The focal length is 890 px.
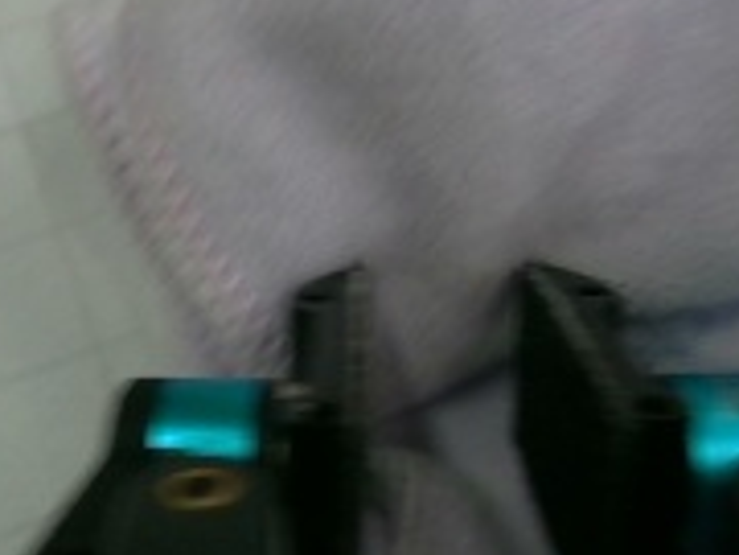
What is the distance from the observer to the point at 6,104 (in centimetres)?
13.3

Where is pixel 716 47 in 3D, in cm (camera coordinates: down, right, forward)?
(-2.7, 4.1, 10.6)

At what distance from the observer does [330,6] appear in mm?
104

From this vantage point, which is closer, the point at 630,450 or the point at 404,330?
the point at 630,450

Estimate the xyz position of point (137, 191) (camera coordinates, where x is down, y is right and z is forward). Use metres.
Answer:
(-0.010, -0.027, 0.103)

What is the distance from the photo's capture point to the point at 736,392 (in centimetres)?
7.9

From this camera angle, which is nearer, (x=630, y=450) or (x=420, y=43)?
(x=630, y=450)

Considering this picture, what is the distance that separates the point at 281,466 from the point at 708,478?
35 mm

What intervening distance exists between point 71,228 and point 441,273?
0.05 m

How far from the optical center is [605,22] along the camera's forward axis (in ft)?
0.35

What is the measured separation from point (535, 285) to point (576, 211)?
13 millimetres

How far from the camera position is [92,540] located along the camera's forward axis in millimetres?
66

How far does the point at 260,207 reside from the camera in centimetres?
10.1

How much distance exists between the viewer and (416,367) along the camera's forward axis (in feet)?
0.33

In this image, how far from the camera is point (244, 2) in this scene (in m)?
0.11

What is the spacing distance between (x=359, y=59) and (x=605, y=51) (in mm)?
29

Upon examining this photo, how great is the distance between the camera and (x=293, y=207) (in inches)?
3.98

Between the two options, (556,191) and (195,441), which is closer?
(195,441)

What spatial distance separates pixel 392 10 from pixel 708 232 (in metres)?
0.04

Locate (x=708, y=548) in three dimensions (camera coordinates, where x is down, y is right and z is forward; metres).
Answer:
(0.023, 0.028, 0.074)

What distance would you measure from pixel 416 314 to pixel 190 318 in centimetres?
2.5
